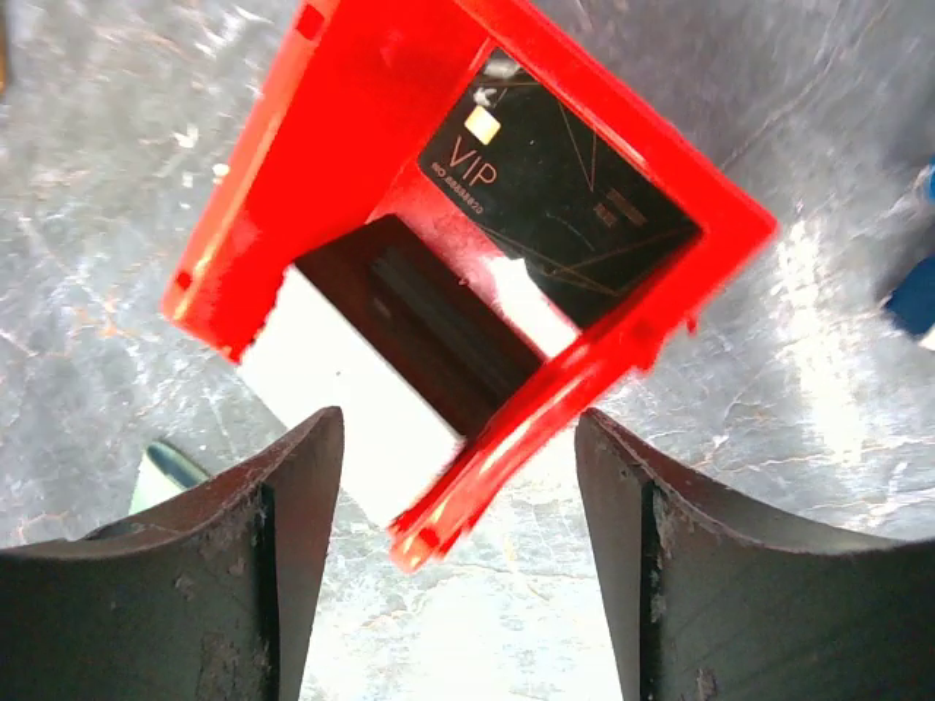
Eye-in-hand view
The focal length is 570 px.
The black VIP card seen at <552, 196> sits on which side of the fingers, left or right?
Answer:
Right.
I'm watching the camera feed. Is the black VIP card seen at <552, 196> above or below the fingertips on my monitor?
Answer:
Above.
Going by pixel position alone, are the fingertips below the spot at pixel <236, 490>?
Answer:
No.
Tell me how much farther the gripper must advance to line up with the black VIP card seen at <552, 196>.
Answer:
Approx. 9 centimeters.
